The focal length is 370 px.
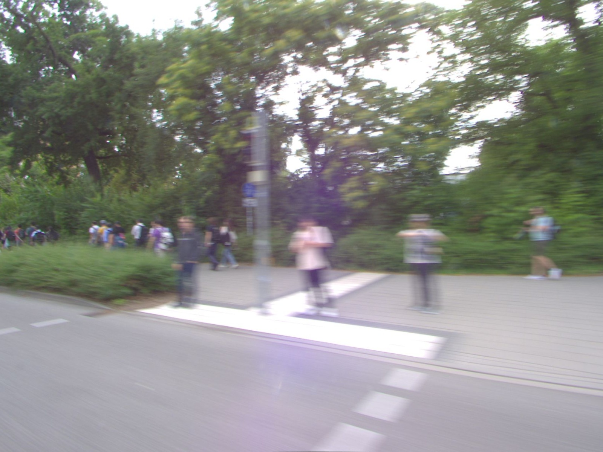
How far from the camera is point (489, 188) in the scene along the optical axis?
1132 cm

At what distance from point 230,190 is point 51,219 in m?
12.4

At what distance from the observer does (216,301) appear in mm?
7865

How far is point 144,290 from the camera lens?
832 cm

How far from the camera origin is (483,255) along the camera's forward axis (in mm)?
10214

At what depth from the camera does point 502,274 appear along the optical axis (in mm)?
10028

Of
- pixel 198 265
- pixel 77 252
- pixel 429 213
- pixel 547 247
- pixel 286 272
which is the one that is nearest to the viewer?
pixel 198 265

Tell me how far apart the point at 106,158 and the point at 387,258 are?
24800mm

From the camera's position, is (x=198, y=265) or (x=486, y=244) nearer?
(x=198, y=265)

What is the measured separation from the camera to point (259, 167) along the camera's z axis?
21.4 feet

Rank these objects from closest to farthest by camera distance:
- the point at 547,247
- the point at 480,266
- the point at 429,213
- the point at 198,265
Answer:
the point at 198,265 → the point at 547,247 → the point at 480,266 → the point at 429,213

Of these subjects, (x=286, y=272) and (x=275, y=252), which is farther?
(x=275, y=252)

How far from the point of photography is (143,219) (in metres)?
17.6

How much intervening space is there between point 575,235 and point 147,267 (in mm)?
12126

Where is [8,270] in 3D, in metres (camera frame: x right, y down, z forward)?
(-7.60, 1.11, 9.94)

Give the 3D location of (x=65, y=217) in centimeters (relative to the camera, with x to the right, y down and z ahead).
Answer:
(-1341, -45, 2166)

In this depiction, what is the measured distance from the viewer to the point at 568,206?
11328mm

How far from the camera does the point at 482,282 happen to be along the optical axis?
30.1 ft

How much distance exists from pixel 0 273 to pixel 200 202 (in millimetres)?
8971

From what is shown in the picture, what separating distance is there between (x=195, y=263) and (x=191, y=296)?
85 centimetres

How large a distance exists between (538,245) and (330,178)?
664 centimetres

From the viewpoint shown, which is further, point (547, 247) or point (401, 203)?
point (401, 203)

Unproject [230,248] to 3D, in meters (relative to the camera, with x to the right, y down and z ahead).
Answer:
(-2.45, 0.74, 13.05)
